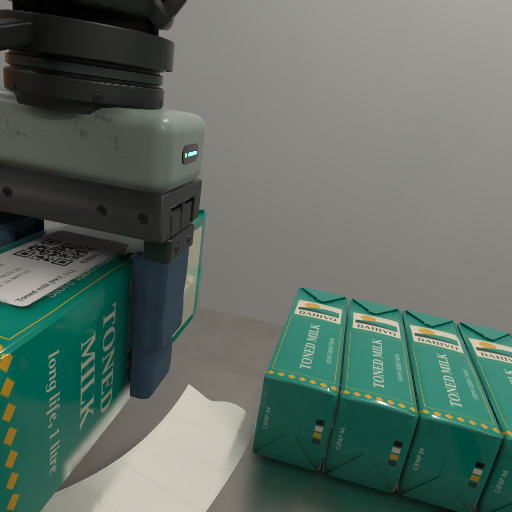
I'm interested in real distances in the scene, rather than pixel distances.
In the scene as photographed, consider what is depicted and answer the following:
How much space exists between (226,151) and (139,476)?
1.603 m

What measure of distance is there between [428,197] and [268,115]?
0.681 metres

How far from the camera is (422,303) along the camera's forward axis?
186.2 centimetres

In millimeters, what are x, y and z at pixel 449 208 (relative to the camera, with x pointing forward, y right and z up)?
(1732, 727, 178)

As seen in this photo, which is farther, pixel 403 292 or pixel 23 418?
pixel 403 292

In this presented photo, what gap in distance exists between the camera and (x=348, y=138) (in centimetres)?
173.2

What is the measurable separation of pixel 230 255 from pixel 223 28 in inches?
34.68

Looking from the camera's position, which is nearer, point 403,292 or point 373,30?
point 373,30

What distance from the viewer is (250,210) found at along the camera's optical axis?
189.5 centimetres

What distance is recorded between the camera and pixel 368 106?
5.527ft

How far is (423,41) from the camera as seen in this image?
1.587m

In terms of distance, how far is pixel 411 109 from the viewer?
5.441 ft

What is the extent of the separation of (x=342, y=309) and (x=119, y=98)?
39.1cm

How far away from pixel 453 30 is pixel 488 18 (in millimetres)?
110

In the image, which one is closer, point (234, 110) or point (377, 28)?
point (377, 28)

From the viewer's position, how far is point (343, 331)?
46.4 centimetres

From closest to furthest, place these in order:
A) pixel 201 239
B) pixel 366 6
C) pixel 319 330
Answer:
1. pixel 201 239
2. pixel 319 330
3. pixel 366 6

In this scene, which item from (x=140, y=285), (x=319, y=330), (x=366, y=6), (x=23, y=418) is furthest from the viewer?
(x=366, y=6)

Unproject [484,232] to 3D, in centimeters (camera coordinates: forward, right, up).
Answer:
(173.2, 85.8, 8.8)

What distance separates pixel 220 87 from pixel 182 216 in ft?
5.552

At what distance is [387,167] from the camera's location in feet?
5.690

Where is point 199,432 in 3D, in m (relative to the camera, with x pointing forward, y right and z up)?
(0.410, -0.050, -0.157)

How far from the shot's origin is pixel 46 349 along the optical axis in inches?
6.00
